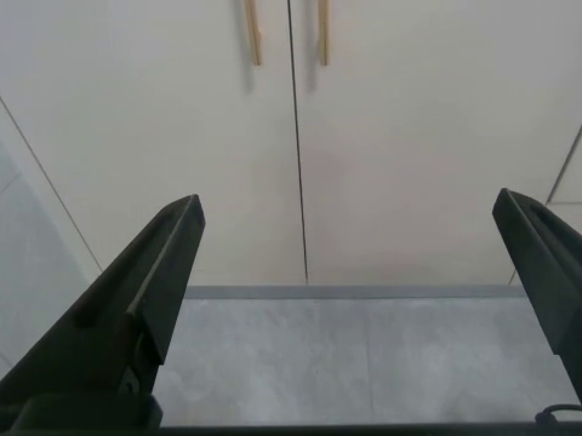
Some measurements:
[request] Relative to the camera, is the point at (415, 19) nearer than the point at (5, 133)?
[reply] Yes
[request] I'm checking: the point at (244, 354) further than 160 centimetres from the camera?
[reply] No
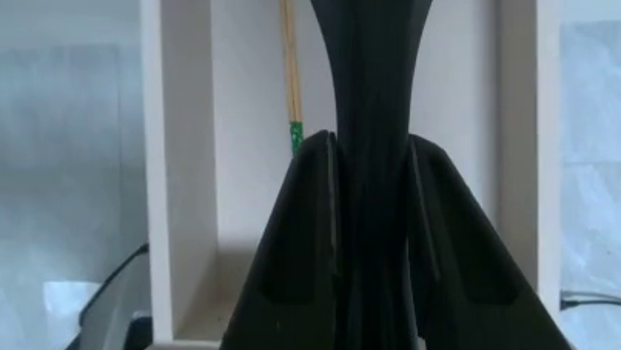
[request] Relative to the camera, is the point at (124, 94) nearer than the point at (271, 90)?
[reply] No
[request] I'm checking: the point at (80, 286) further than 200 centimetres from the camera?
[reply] No
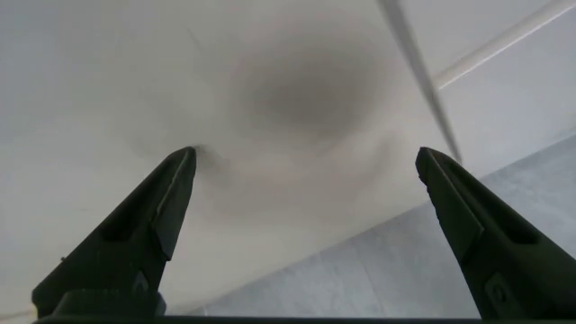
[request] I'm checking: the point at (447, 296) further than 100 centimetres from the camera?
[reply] No
